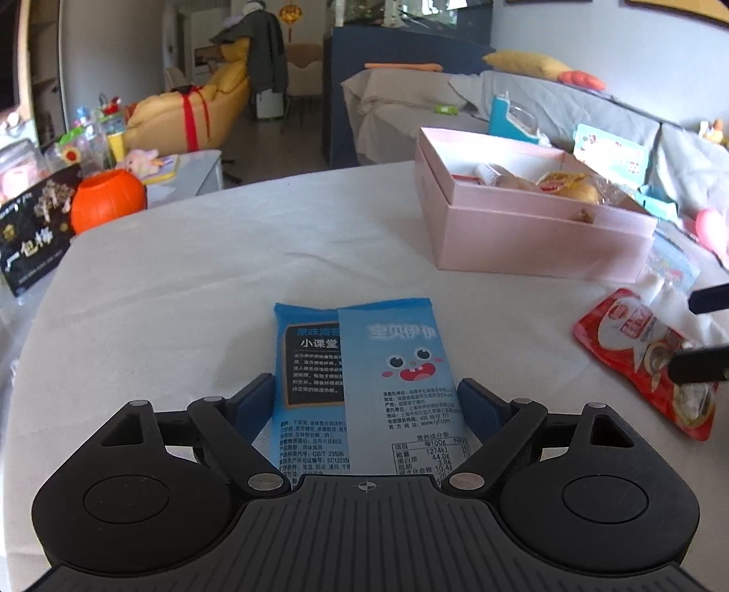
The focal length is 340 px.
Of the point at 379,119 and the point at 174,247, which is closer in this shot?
the point at 174,247

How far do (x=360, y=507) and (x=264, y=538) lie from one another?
1.8cm

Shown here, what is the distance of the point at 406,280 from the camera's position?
0.768 ft

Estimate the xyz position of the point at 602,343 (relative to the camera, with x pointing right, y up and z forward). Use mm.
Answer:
(155, -28, 183)

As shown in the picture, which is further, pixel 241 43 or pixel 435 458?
pixel 241 43

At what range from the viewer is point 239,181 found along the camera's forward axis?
1806mm

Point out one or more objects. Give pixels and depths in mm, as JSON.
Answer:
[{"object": "flat blue seaweed-snack packet", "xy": [365, 378], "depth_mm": 142}]

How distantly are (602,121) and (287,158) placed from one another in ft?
6.455

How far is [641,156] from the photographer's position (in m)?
0.730

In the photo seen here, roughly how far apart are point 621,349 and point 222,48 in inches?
86.28

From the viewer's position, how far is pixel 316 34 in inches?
141.36

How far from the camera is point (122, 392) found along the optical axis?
147 millimetres

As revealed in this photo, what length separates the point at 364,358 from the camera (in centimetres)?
15.0

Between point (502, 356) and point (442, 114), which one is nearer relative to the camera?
point (502, 356)

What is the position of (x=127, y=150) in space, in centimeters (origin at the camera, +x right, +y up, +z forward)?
(-121.5, 77.4, 130.0)

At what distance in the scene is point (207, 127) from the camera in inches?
56.94

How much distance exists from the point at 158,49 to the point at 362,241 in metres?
5.250

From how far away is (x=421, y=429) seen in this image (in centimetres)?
12.6
